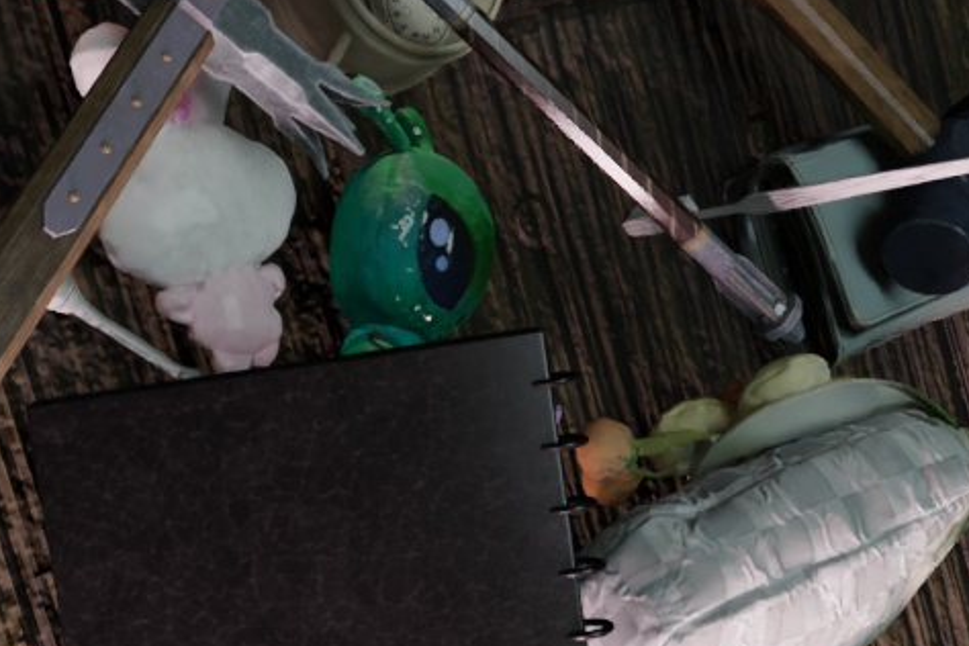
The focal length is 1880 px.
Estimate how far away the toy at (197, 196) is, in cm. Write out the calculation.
Edges: (89, 29), (268, 366)
Actual size ≈ 12.8 cm
Size in pixels = √((268 − 89)² + (366 − 29)²) = 382 px
Depth = focal length × actual size ÷ size in pixels = 1880 × 12.8 ÷ 382 = 63.0 cm
